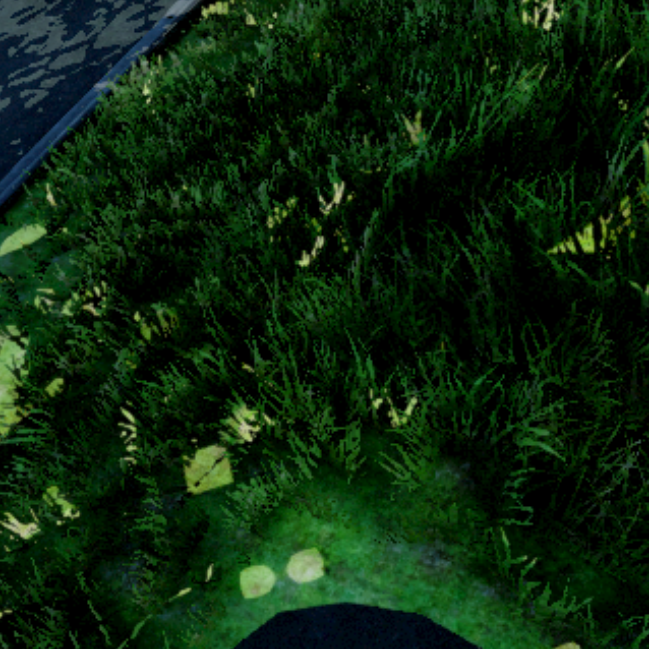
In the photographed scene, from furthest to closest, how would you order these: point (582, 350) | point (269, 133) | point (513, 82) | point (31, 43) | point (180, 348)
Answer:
point (31, 43), point (269, 133), point (513, 82), point (180, 348), point (582, 350)

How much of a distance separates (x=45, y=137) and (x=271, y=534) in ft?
11.2

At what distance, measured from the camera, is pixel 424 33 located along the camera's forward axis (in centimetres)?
396

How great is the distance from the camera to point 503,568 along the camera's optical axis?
2121 mm

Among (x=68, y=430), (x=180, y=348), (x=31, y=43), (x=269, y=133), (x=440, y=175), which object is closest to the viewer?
(x=68, y=430)

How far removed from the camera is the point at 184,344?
117 inches

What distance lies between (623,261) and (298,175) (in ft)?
5.10

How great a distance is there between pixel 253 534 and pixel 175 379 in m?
0.76

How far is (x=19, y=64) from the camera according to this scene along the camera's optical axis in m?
5.12

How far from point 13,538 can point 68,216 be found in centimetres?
202

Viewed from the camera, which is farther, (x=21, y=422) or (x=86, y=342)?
(x=86, y=342)

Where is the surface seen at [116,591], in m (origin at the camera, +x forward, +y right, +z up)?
(2.31, -0.77, -0.97)

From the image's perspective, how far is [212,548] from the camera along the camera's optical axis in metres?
2.33

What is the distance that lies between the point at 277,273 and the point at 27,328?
1.37m

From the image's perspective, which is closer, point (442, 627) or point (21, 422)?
point (442, 627)

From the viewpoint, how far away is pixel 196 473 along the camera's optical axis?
8.31 feet

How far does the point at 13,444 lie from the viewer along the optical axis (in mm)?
2792

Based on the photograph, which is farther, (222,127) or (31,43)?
(31,43)

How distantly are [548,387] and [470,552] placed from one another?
0.69m

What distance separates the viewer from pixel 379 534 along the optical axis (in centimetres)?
225

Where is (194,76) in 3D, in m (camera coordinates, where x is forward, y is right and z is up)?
(4.43, -0.91, 1.72)

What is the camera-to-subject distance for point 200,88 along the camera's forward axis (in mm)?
4097

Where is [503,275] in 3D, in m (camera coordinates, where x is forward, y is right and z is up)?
(2.69, 0.70, 0.20)
